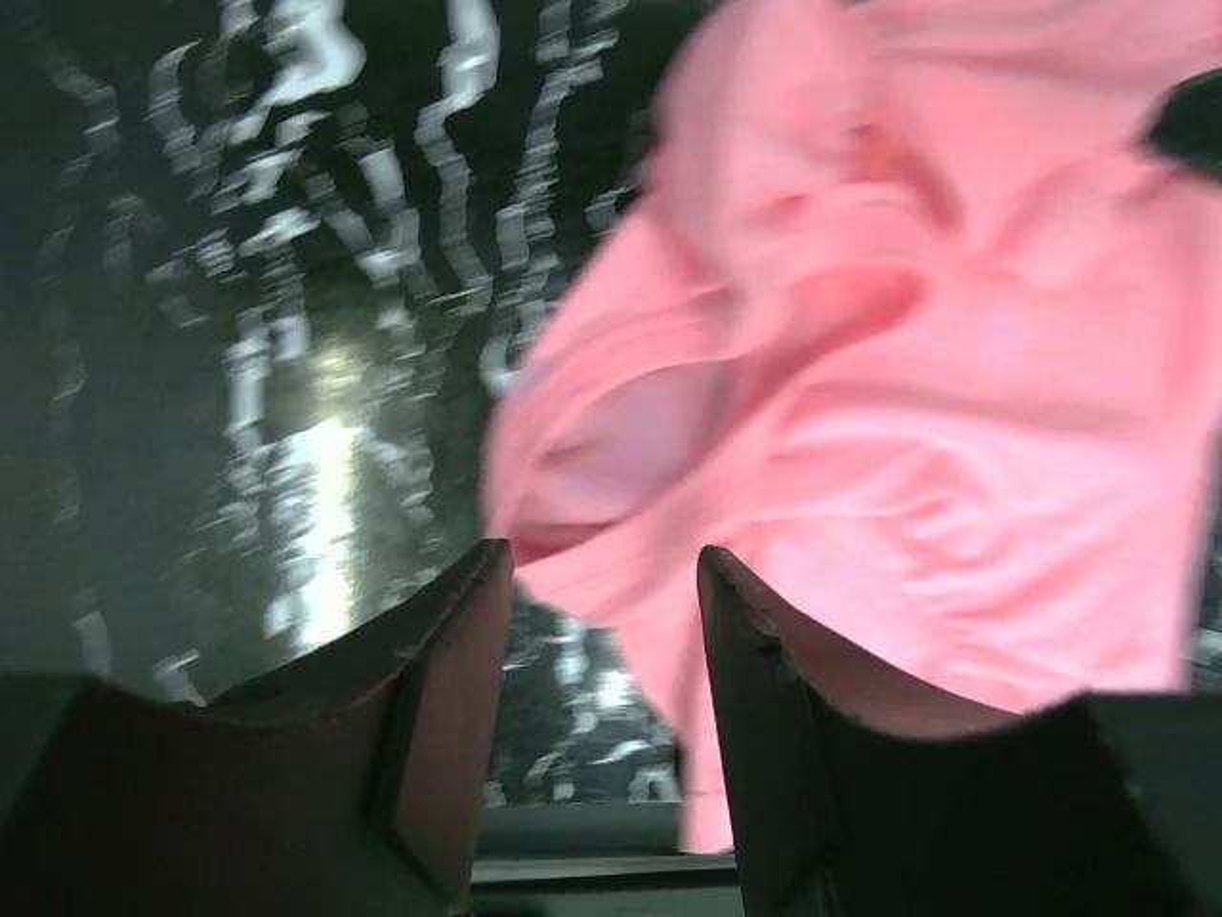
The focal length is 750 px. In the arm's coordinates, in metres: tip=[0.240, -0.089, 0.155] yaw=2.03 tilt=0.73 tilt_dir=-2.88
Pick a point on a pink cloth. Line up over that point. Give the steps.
Pink cloth: pixel (892, 335)
Spot straight below the gripper: (543, 461)
Gap right in the picture ~ 0.135 m
Gap up in the picture ~ 0.049 m
Picture right, in the arm's axes = (cos(yaw), sin(yaw)) = (cos(2.03), sin(2.03)) = (-0.443, 0.896)
Picture up, in the arm's axes = (-sin(yaw), cos(yaw)) = (-0.896, -0.443)
Move = gap right * picture right + gap up * picture up = 0.135 * (-0.443, 0.896) + 0.049 * (-0.896, -0.443) = (-0.104, 0.099) m
Target = tip + move = (0.240, -0.089) + (-0.104, 0.099) = (0.136, 0.010) m
Length of the move = sqrt((-0.104)**2 + 0.099**2) = 0.144 m
Lined up before the move (within 0.02 m)? 0.144 >= 0.02, so no
